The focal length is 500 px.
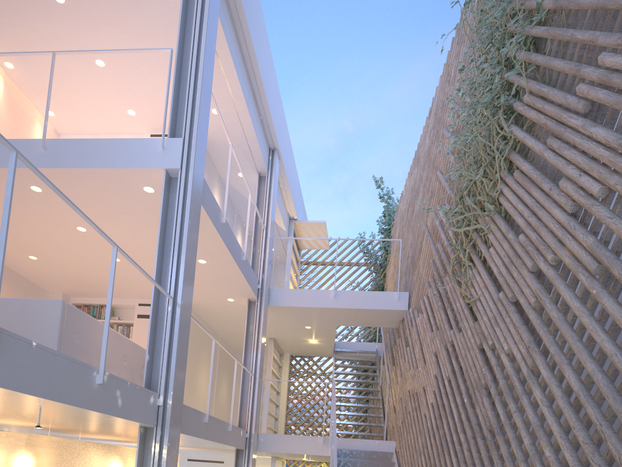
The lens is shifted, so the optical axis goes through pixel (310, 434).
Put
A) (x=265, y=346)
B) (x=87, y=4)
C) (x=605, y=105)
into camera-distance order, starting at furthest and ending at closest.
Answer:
(x=265, y=346)
(x=87, y=4)
(x=605, y=105)

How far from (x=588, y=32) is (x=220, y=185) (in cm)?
376

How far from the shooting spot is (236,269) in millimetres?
3787

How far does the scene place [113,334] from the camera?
2654 millimetres

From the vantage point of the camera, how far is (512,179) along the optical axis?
2016 mm

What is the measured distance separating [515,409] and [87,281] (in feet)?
12.5

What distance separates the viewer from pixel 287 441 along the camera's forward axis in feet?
14.5

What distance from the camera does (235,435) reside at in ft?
13.0

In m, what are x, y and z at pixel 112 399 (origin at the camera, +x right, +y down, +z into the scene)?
(-0.80, -0.14, 2.02)

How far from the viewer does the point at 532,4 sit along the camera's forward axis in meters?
1.92

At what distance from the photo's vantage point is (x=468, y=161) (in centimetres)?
245

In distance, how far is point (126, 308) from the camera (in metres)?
4.77

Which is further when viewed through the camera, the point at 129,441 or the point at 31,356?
the point at 129,441

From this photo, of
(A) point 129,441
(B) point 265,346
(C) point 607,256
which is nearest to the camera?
(C) point 607,256

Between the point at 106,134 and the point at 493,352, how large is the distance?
3.81 metres

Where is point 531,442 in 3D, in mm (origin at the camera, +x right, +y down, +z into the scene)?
(748, 26, 1692)

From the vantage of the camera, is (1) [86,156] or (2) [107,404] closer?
(2) [107,404]

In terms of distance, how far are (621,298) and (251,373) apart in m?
2.96

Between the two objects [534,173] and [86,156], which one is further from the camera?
[86,156]

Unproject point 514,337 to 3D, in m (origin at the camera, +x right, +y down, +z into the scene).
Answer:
(0.76, -0.36, 1.88)

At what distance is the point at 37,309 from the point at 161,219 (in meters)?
0.78

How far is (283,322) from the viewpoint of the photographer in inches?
198

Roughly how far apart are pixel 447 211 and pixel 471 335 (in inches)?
31.3
